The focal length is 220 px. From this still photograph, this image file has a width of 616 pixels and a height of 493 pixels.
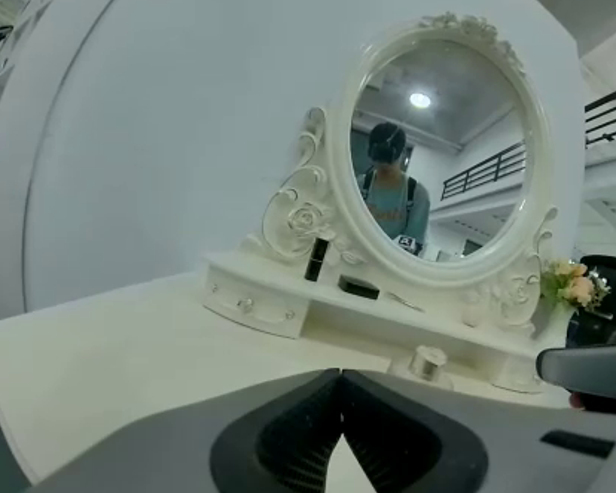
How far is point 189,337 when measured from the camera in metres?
0.283

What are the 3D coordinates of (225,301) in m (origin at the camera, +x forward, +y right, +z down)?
(0.345, -0.132, 0.085)

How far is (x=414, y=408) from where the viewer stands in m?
0.059

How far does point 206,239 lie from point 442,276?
0.521m

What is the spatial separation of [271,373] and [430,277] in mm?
341

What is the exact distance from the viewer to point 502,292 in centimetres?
38.2

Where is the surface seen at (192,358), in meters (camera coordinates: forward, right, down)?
(0.246, -0.144, 0.132)

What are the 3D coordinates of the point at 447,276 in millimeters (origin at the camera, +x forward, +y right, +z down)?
(400, 281, 59)

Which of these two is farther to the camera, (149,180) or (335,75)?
(149,180)

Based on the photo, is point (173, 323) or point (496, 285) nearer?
point (173, 323)

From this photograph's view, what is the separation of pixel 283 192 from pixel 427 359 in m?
0.373

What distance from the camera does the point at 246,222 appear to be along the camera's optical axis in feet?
1.586

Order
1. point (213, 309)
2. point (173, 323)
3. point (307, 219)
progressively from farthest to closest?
point (307, 219), point (213, 309), point (173, 323)

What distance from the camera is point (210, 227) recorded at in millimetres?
502

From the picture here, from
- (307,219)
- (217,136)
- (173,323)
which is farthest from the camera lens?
(217,136)

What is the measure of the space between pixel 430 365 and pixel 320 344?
0.697 feet

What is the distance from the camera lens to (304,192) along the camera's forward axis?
44.0 centimetres

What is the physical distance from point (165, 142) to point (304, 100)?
360mm

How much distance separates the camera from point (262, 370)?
261 millimetres

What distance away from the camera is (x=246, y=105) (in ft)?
1.558

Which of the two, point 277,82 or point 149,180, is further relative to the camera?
point 149,180

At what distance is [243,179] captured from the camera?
48.3 cm

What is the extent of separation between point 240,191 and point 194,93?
12.08 inches
